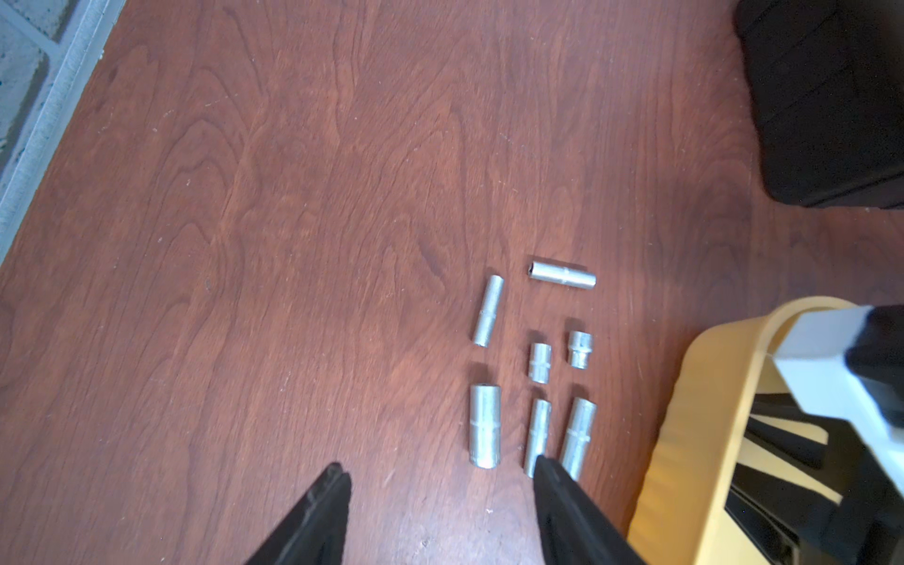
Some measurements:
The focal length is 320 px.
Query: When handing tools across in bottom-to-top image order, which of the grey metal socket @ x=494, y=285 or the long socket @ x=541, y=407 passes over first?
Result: the long socket
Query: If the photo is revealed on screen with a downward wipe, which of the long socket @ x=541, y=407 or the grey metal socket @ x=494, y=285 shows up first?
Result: the grey metal socket
